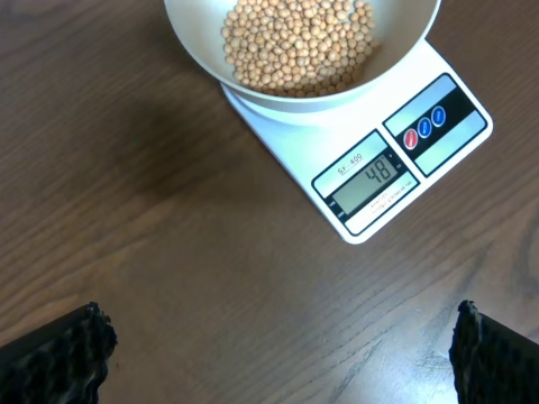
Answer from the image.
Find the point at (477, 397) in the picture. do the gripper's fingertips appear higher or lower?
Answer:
Higher.
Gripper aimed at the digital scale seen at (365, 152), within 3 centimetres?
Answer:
Nope.
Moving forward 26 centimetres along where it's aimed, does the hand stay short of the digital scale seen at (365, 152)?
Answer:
Nope.
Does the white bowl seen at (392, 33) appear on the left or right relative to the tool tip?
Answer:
Right.
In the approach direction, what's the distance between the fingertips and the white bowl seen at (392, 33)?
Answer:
21.1 centimetres.
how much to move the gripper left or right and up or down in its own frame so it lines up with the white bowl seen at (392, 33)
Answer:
Right by 7.6 centimetres, then up by 6.6 centimetres.
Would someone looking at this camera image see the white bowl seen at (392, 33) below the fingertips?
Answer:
Nope.
